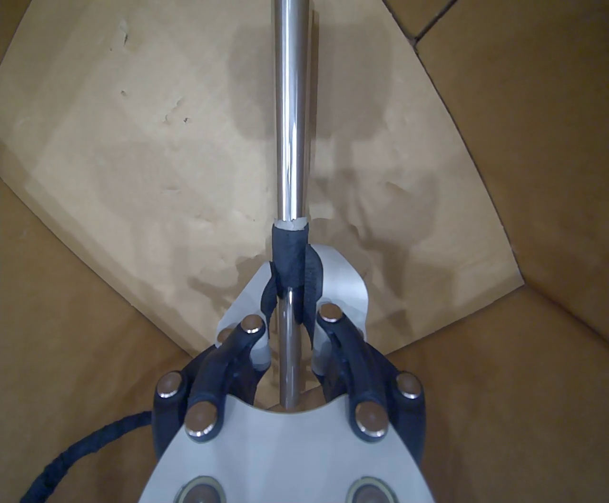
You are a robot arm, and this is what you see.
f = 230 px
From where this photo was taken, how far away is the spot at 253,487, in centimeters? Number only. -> 5.3
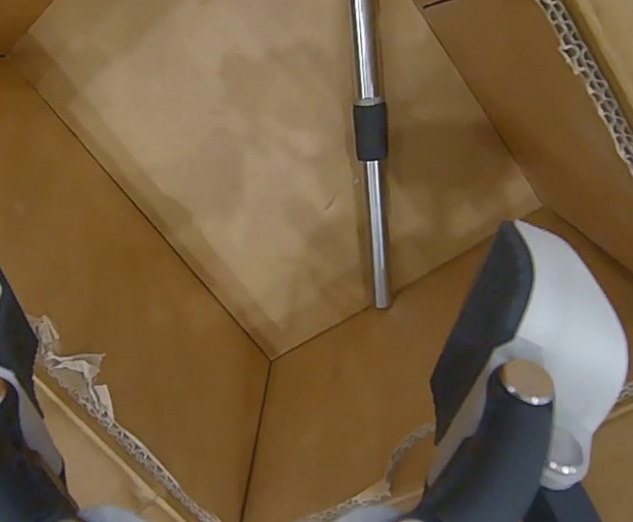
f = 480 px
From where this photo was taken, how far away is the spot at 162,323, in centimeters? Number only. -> 29.4
